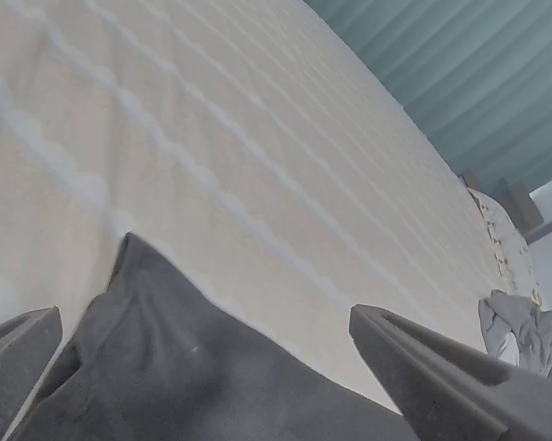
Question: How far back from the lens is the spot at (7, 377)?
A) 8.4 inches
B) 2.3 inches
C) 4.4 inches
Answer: B) 2.3 inches

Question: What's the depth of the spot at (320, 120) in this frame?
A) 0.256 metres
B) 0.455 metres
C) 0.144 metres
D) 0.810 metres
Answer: B) 0.455 metres

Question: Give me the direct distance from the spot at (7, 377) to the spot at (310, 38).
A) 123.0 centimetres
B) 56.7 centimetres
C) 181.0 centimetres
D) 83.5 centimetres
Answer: D) 83.5 centimetres

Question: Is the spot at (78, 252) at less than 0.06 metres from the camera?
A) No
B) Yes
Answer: A) No

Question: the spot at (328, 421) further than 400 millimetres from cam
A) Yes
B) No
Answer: B) No

